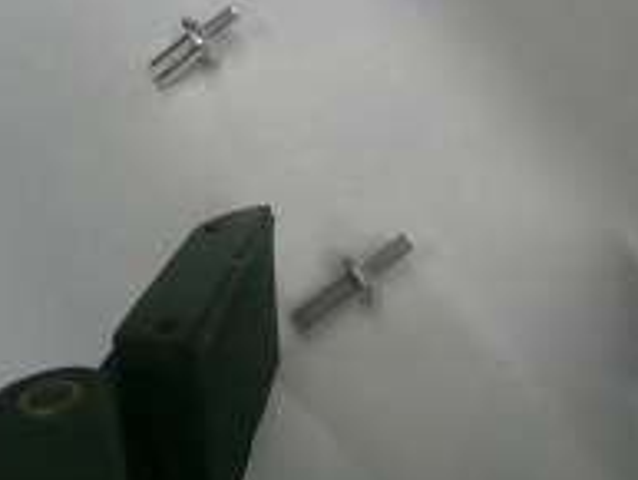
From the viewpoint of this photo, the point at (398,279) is 11.3cm away.
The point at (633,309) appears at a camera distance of 10.6cm.
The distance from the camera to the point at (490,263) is 11.1cm.
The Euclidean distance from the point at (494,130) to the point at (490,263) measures 2.3cm.
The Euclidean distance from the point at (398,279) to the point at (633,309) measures 3.7cm.
